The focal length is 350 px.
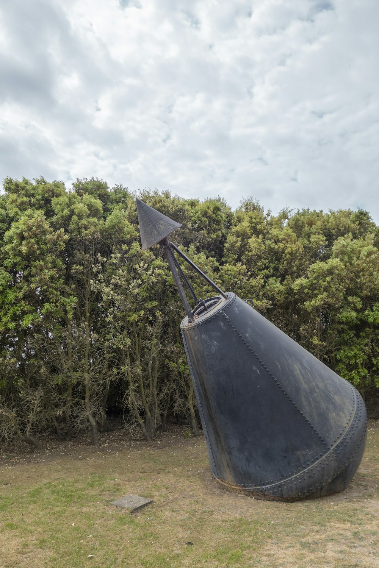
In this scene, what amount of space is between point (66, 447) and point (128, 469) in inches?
190

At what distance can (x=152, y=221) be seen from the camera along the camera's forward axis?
835cm

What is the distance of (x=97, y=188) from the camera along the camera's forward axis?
60.8 ft

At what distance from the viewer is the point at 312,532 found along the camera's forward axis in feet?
20.1

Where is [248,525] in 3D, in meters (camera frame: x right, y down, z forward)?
(1.11, 4.54, 6.63)

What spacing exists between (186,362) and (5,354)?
7238 millimetres

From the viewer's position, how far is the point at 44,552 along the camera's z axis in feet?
20.8

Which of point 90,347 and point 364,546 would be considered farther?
point 90,347

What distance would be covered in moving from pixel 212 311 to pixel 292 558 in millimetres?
4750

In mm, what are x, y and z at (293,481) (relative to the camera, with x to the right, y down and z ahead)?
(2185, 4150, 7395)

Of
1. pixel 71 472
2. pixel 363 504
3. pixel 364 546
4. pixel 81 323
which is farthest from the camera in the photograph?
pixel 81 323

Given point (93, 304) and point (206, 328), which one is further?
point (93, 304)

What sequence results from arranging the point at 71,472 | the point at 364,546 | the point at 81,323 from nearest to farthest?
1. the point at 364,546
2. the point at 71,472
3. the point at 81,323

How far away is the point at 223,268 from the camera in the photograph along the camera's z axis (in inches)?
642

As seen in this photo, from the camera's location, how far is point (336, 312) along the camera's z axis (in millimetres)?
17031

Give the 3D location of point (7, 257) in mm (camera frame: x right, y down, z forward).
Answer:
(-6913, -1000, 13367)

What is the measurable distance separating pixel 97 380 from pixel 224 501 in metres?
9.24

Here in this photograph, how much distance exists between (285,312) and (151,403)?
323 inches

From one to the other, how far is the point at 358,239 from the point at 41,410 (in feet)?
53.4

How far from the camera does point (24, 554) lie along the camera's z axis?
20.7 feet

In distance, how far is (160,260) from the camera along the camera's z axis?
1490cm

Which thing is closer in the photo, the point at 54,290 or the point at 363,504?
the point at 363,504

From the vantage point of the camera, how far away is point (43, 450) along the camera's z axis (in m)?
14.9
